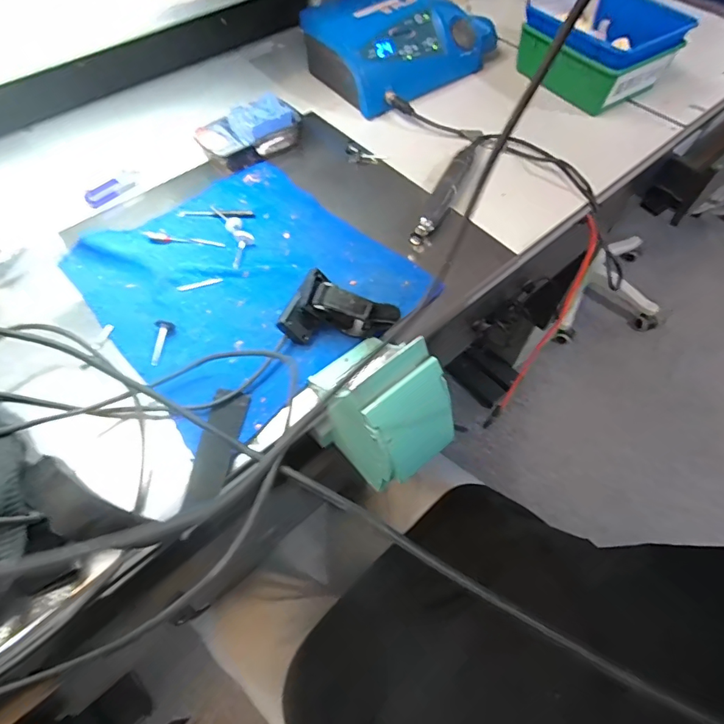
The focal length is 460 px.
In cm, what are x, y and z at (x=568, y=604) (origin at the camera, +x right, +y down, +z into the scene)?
(22.5, 26.4, 50.4)

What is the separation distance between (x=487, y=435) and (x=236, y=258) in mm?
992

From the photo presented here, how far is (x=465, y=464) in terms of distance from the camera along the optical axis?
1239mm

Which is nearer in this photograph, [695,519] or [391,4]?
[391,4]

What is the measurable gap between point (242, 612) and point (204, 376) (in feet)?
0.972

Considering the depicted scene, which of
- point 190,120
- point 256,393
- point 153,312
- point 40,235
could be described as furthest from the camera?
point 190,120

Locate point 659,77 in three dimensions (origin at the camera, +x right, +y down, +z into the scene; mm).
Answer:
(442, -423, 689)

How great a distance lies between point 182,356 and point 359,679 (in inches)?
14.43

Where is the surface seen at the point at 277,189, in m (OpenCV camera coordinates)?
(-0.100, -0.204, 0.548)

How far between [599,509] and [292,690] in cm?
98.9

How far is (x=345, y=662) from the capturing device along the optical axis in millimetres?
481

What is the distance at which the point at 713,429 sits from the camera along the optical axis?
135.7 cm

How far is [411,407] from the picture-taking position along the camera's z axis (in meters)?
0.364

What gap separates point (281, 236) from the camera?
0.507 meters

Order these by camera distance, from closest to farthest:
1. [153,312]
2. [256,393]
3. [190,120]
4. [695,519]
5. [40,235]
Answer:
[256,393] < [153,312] < [40,235] < [190,120] < [695,519]

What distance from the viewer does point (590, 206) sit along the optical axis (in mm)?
558

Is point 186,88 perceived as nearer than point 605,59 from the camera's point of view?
No

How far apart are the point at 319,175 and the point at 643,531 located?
112.6 centimetres

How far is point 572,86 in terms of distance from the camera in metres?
0.652

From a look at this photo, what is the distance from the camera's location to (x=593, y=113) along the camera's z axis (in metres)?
0.659

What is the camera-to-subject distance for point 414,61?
0.640 m

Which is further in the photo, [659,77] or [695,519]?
[695,519]

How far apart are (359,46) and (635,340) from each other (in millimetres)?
1294
